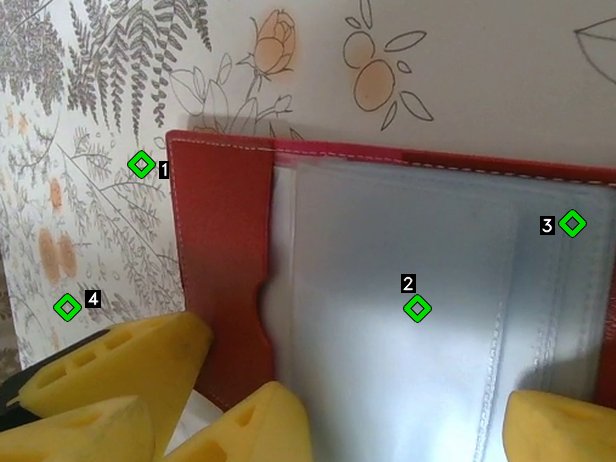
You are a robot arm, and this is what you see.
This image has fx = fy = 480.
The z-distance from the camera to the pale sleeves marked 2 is 4 inches.
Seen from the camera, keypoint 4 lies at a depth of 13 inches.
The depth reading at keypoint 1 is 8 inches.
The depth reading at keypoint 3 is 3 inches.
